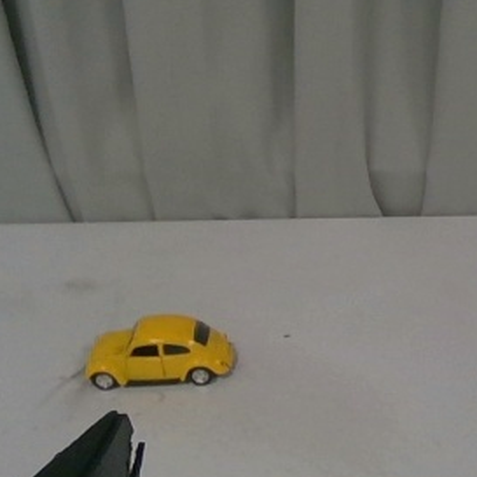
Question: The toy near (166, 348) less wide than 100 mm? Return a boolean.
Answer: True

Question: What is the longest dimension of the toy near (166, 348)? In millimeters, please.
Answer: 99 mm

